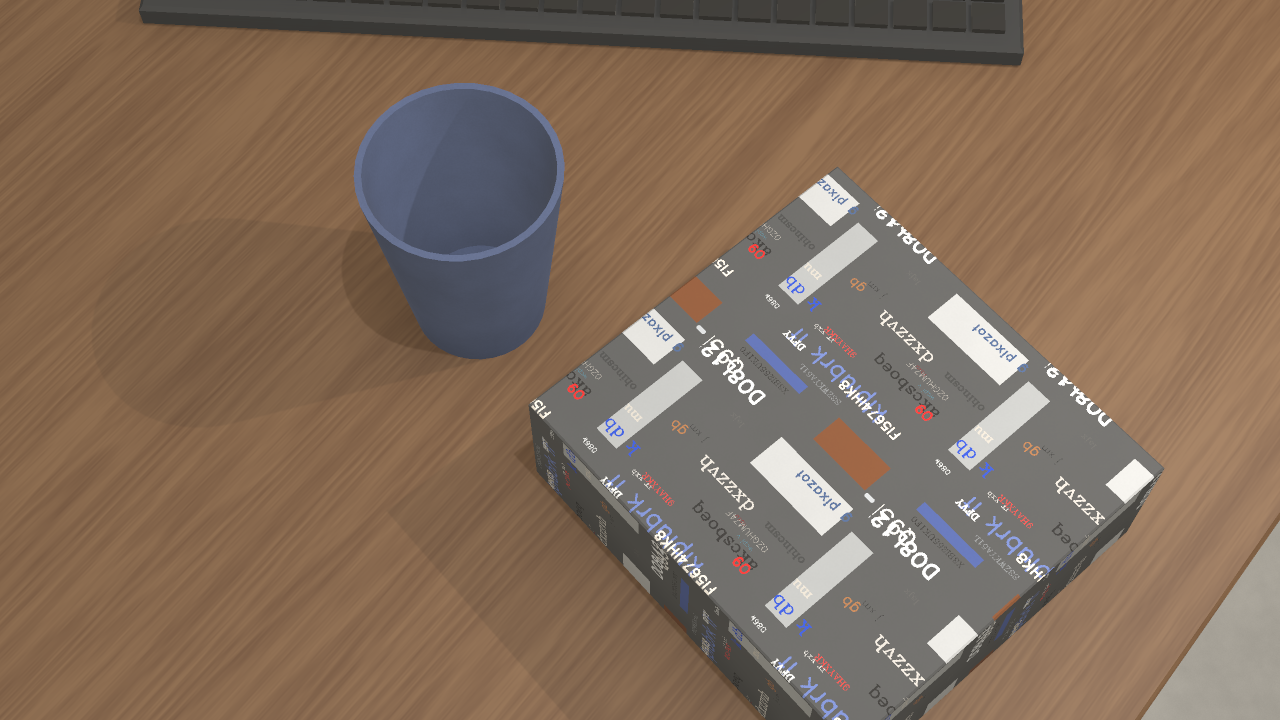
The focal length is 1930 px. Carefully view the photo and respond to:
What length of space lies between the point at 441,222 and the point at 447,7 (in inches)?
5.20

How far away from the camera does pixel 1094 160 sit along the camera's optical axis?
926mm

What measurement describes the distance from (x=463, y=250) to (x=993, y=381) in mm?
257

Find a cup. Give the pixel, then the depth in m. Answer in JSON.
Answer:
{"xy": [463, 202], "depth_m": 0.873}

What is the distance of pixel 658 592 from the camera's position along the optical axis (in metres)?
0.813

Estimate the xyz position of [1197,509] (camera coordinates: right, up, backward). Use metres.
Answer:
(0.243, -0.065, -0.844)

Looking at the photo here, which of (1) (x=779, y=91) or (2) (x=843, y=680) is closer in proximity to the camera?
(2) (x=843, y=680)

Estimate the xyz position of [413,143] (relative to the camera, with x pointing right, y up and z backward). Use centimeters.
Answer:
(-9.7, 9.3, -82.7)

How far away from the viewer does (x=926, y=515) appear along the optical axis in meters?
0.768

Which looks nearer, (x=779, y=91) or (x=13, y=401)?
(x=13, y=401)

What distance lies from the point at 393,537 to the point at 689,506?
146 mm

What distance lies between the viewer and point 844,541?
0.763 meters

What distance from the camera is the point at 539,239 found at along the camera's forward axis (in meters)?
0.792

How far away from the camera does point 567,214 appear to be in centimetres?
91.3

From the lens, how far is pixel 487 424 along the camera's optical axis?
0.864 meters

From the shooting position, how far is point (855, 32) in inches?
37.11

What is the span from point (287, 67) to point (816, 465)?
35.3 centimetres

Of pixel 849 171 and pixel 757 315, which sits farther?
pixel 849 171
